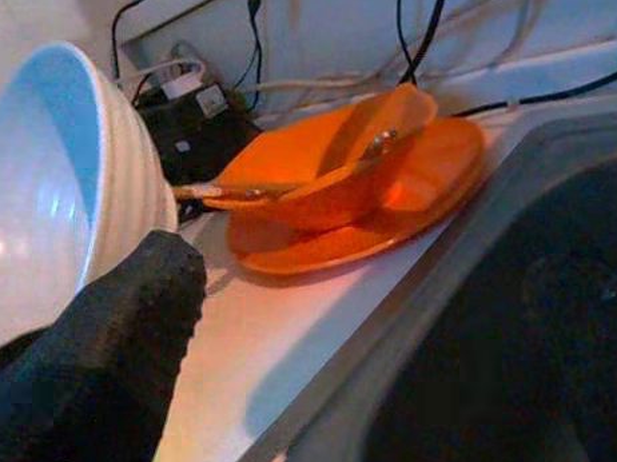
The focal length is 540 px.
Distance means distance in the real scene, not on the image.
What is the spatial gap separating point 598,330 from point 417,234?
0.888 ft

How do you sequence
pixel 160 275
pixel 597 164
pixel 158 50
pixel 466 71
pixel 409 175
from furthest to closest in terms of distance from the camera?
pixel 158 50 → pixel 466 71 → pixel 409 175 → pixel 597 164 → pixel 160 275

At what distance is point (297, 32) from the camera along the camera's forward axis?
0.585m

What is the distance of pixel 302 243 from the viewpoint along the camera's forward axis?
0.395 metres

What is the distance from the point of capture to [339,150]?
46.6cm

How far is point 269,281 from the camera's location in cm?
37.6

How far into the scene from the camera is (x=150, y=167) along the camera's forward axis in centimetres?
20.3

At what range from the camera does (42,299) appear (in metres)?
0.299

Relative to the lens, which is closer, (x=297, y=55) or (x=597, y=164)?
(x=597, y=164)

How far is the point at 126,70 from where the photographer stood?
829mm

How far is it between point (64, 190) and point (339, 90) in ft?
1.156

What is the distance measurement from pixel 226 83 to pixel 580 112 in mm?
475

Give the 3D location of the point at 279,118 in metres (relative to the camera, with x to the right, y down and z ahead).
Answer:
(-0.036, -0.145, 0.676)

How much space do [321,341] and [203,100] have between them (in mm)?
469

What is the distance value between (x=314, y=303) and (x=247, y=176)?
0.173 meters

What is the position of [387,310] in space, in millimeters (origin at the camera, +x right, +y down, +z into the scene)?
(44, 43, 287)

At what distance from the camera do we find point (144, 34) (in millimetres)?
784

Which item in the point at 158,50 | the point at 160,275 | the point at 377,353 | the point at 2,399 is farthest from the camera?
the point at 158,50

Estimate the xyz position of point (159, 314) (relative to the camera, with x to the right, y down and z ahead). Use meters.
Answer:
(-0.022, 0.012, 0.080)

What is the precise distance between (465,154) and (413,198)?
54 millimetres

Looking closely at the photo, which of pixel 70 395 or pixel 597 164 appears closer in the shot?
pixel 70 395

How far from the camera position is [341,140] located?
46.8 centimetres

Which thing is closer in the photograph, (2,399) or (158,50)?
(2,399)
